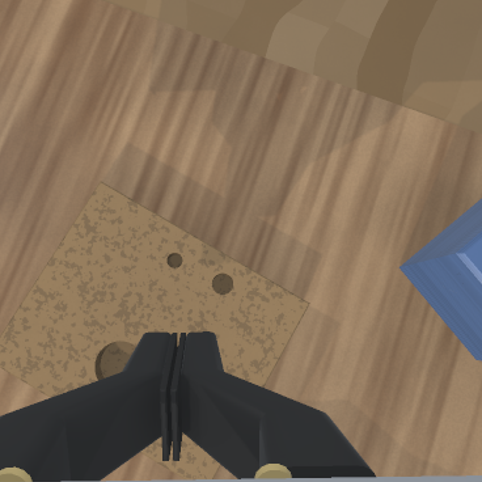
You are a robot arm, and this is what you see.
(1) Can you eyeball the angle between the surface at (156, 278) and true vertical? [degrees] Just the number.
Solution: 90
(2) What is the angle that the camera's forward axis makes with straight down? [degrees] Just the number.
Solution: 10
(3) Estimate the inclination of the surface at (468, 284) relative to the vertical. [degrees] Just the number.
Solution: 0
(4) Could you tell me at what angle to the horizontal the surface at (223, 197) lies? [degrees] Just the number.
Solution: 0
